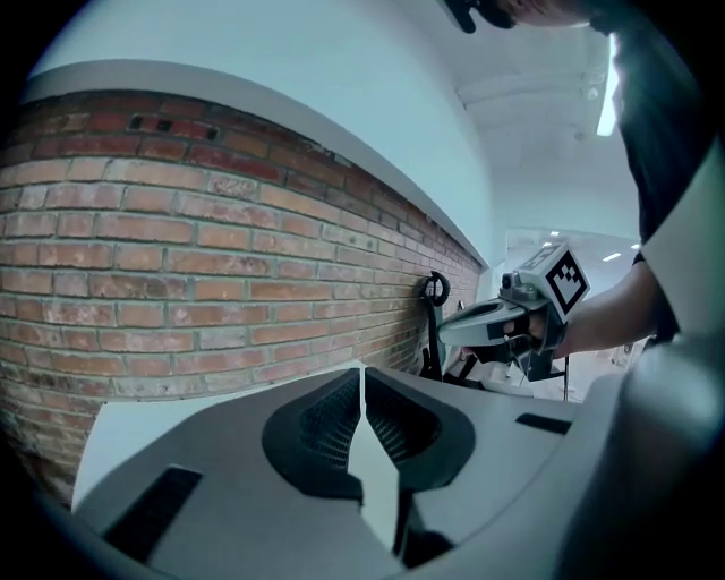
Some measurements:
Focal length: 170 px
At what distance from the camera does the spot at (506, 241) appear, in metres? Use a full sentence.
The spot at (506, 241) is at a depth of 2.107m.
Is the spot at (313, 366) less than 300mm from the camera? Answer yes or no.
No
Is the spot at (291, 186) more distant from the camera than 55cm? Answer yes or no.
No
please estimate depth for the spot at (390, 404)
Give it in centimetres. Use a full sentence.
The distance from the camera to the spot at (390, 404) is 8.2cm.
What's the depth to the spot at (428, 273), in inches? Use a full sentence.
From the lens, the spot at (428, 273) is about 39.1in away.
